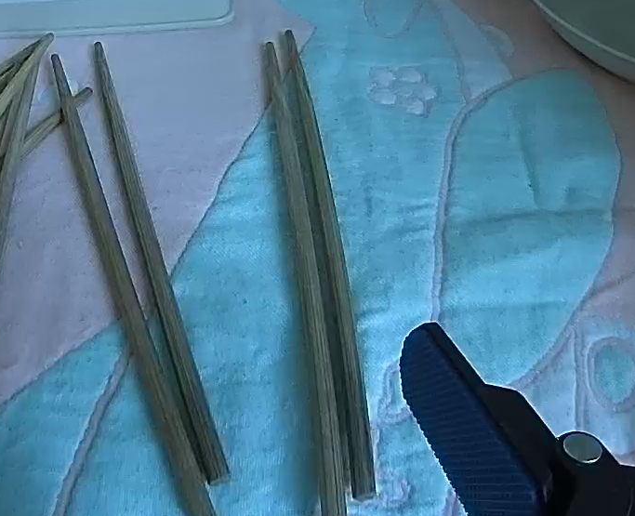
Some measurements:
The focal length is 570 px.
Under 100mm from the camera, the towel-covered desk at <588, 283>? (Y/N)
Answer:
N.
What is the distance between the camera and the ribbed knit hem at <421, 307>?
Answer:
Ribbed knit hem not visible.
